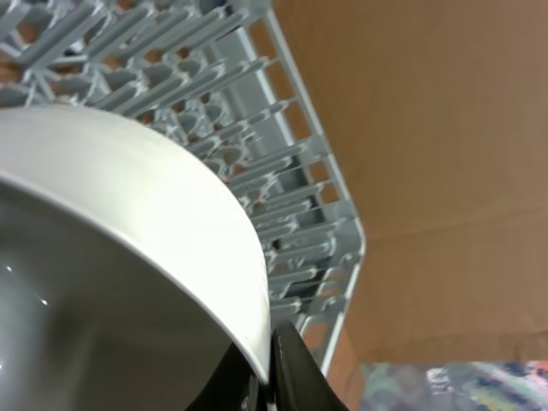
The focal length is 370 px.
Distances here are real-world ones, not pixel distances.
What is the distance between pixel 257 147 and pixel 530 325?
0.42 meters

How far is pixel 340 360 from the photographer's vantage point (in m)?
0.59

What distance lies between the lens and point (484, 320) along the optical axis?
1.672ft

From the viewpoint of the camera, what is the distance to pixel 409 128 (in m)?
0.48

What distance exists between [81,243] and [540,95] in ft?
1.59

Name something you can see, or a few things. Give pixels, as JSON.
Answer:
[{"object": "glossy white bowl", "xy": [77, 228]}]

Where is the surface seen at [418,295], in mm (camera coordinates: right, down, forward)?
(209, 130, 540)

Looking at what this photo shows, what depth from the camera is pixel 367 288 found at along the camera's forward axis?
570 millimetres

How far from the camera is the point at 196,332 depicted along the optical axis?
132 millimetres

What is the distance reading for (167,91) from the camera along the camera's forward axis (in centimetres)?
28.6

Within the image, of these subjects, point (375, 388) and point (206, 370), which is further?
point (375, 388)

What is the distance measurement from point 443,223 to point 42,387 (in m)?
0.48

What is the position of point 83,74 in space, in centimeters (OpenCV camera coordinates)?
(-13.7, -9.4, 26.2)

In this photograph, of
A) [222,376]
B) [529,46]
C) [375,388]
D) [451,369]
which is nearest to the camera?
[222,376]

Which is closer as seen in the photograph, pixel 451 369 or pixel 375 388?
pixel 451 369

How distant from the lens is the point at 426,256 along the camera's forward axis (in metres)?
0.52

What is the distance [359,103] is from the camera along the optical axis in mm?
495

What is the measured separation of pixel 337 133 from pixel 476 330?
33.7cm
